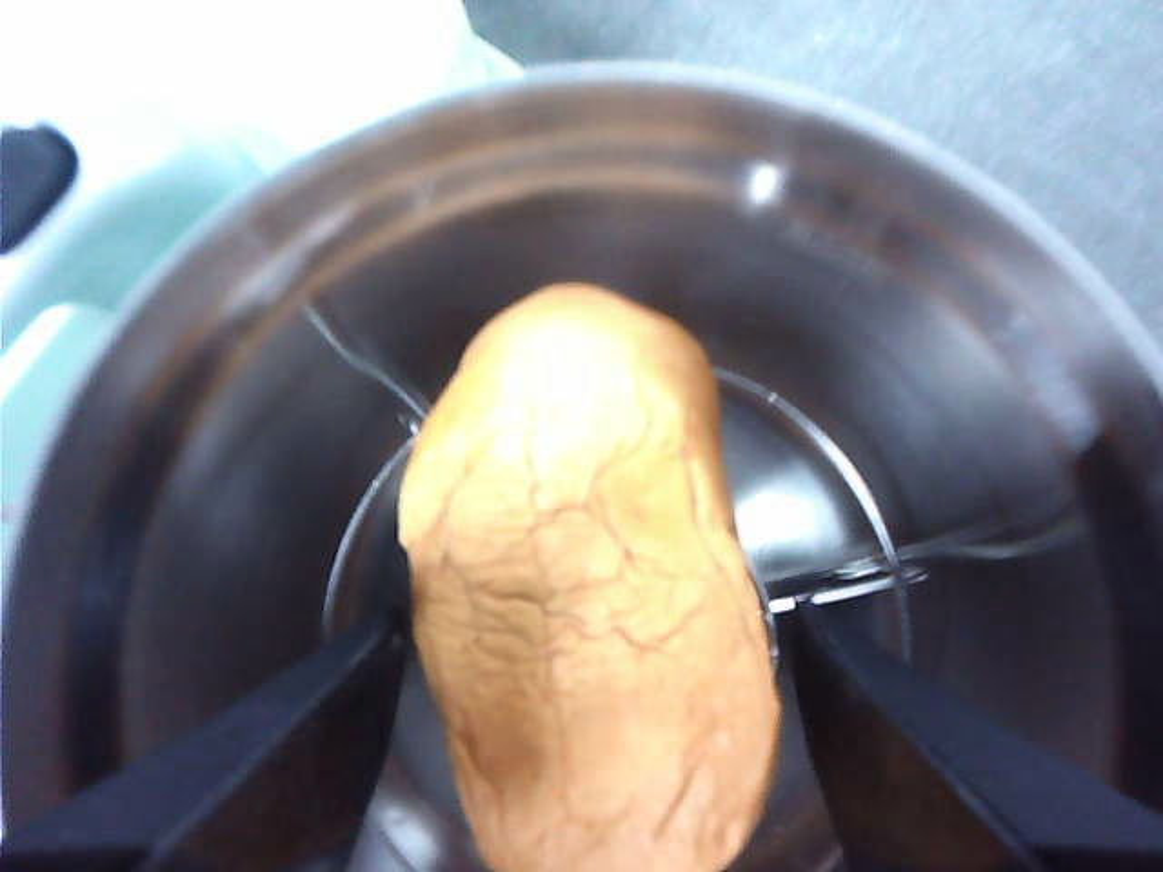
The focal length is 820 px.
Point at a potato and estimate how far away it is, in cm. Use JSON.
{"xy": [593, 580], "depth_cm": 10.3}
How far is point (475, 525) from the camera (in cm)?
10.5
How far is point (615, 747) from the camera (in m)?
0.102
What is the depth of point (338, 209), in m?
0.109
